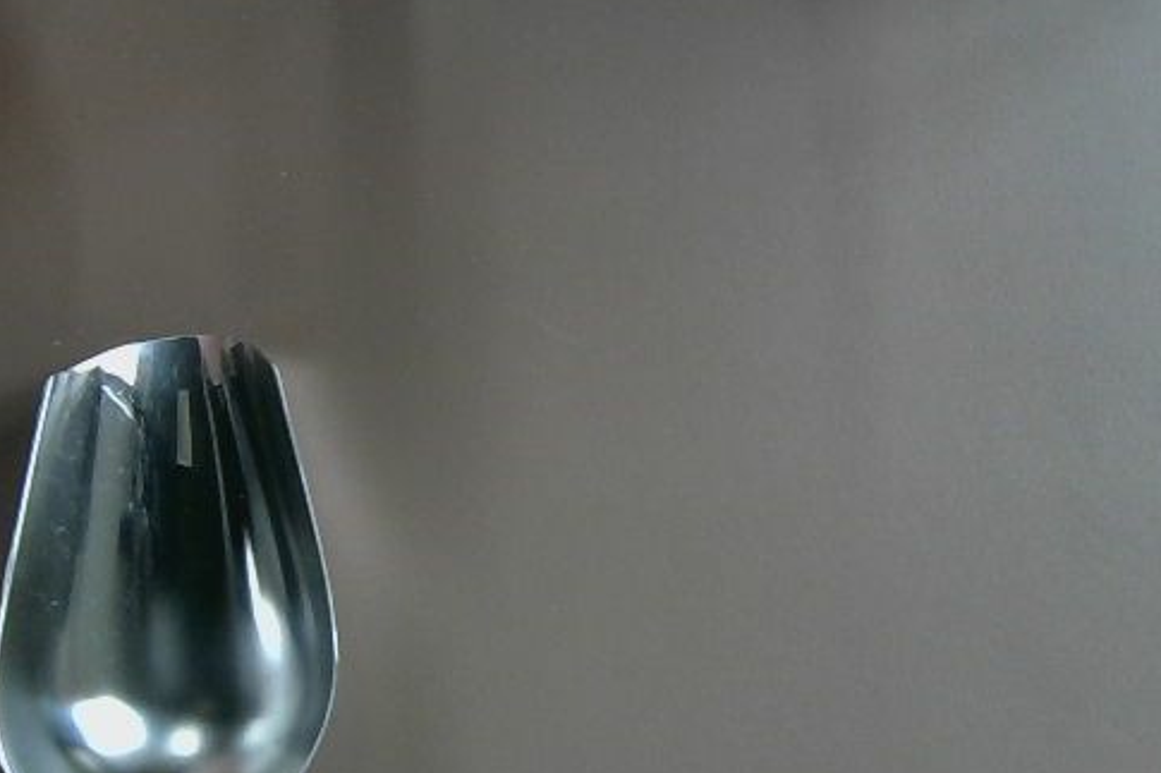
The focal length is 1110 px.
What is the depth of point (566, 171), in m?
0.35
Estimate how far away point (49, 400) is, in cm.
32.3
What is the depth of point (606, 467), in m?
0.35
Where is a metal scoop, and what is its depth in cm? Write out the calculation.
Position in the image: (166, 649)
Edge pixels: (0, 607), (333, 662)
Size in the image = sqrt((333 - 0)^2 + (662 - 607)^2) = 338 px
True size ≈ 9.6 cm
Distance = focal length * true size / size in the image = 1110 * 9.6 / 338 = 31.5 cm
